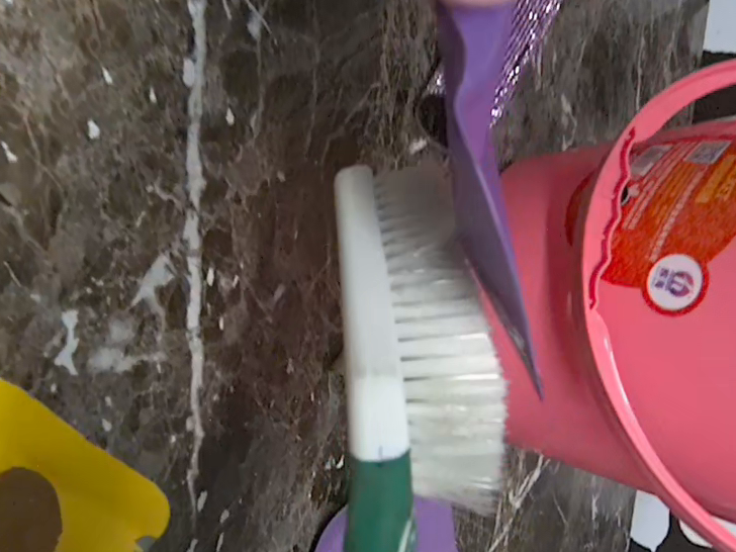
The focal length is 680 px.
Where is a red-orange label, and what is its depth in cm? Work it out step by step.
Position in the image: (687, 200)
Edge pixels: (633, 286), (718, 136)
Apparent size = √((718 - 633)² + (286 - 136)²) = 172 px
True size ≈ 7.2 cm
Distance = focal length · true size / apparent size = 680 · 7.2 / 172 = 28.5 cm
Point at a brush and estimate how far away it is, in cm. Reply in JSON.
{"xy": [425, 369], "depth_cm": 12.1}
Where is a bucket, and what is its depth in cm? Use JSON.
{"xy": [721, 251], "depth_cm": 26.2}
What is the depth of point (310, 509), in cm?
29.2
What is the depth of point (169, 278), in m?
0.234
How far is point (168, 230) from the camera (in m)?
0.232
